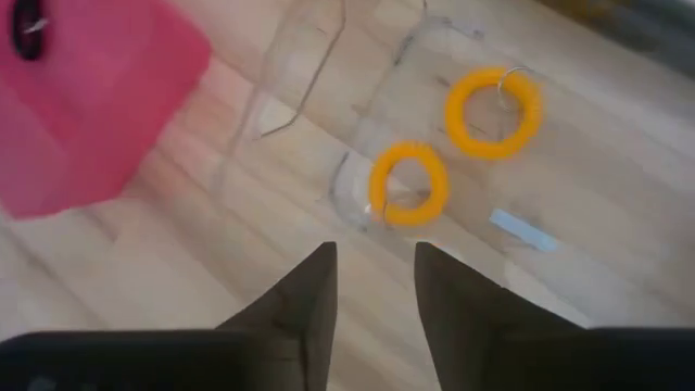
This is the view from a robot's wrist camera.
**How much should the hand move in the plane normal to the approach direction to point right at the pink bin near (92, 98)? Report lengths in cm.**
22.7 cm left / 3.1 cm up

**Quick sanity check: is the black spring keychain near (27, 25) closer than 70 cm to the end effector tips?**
yes

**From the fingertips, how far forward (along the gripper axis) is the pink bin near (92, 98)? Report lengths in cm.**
about 21.4 cm

